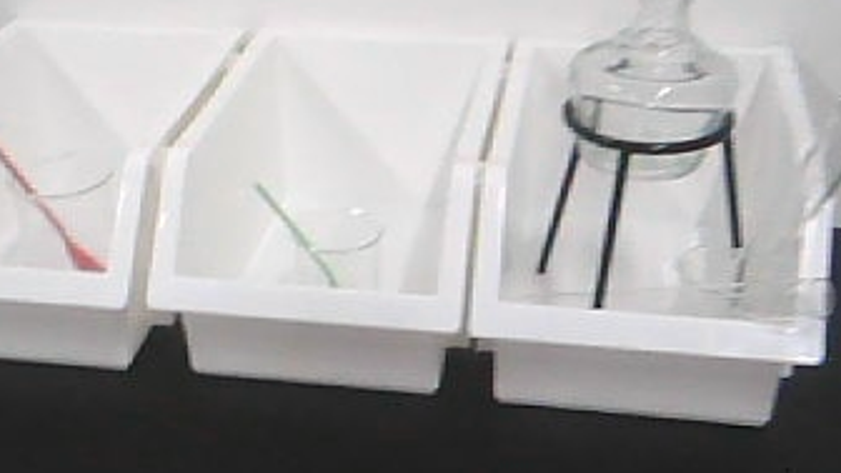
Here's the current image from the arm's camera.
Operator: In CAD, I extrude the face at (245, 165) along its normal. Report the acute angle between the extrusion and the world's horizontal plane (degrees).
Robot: approximately 6 deg
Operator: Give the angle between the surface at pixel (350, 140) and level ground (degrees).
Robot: approximately 79 deg
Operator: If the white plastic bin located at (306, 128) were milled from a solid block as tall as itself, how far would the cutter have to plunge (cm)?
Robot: approximately 10 cm
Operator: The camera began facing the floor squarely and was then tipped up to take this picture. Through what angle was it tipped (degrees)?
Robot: approximately 61 deg
